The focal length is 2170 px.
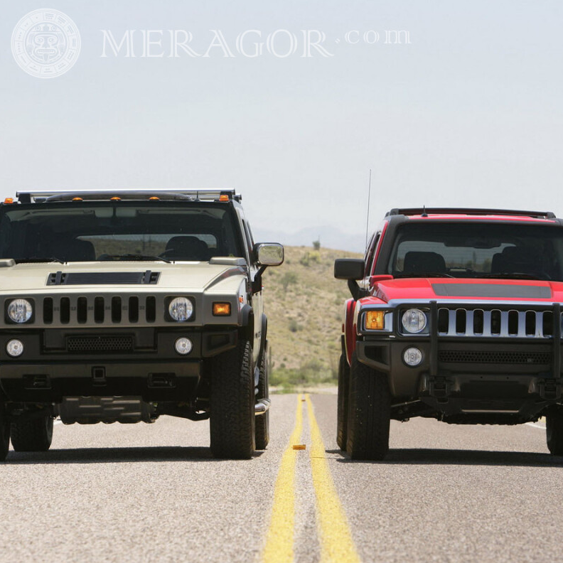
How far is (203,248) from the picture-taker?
21.5m

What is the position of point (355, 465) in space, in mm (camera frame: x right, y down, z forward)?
(631, 1561, 18468)

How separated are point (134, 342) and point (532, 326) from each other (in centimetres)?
350

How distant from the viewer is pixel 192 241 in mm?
21547

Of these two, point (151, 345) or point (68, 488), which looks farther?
point (151, 345)

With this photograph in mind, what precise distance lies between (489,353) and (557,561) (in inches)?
364

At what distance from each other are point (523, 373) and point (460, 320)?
28.4 inches

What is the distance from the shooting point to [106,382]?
61.7 feet

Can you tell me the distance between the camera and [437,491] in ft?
47.4

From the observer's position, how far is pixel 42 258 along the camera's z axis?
69.0 ft

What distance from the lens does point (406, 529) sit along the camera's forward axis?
11351 millimetres

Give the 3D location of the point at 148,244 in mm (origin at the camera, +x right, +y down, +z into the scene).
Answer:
(-1331, -366, 21720)

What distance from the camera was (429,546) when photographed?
410 inches

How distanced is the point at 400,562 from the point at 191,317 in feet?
29.9

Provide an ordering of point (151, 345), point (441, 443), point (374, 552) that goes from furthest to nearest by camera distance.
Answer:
1. point (441, 443)
2. point (151, 345)
3. point (374, 552)

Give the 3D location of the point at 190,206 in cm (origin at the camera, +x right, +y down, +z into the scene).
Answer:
(-92, -76, 2200)

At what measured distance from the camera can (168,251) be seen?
21313mm

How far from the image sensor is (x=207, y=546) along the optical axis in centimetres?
1030

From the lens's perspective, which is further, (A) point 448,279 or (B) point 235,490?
(A) point 448,279

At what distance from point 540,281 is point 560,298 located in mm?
1322

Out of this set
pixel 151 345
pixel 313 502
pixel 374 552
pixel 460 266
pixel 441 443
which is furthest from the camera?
pixel 441 443

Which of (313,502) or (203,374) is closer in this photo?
(313,502)

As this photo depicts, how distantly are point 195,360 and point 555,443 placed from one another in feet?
19.8
